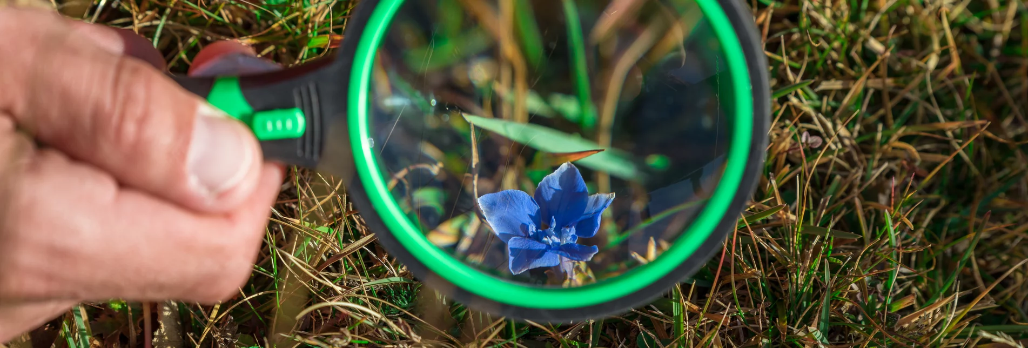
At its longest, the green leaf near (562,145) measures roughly 0.027 meters.
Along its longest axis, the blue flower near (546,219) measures 0.018 meters.
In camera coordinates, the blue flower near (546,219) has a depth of 0.114 meters.
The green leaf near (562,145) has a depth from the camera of 0.113 meters.
